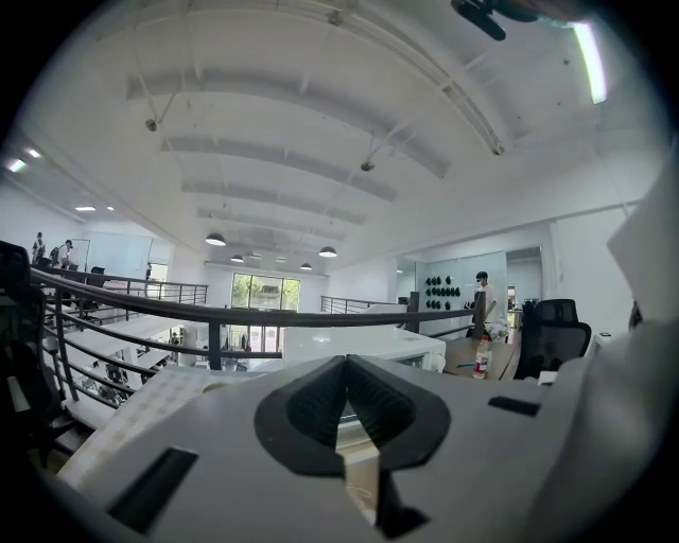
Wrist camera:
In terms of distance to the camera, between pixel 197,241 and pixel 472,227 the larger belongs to pixel 197,241.
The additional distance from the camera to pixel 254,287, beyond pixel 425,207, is 10 ft.
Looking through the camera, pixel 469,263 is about 12 ft away.
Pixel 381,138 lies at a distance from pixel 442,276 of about 14 ft.
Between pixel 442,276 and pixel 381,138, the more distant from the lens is pixel 442,276.
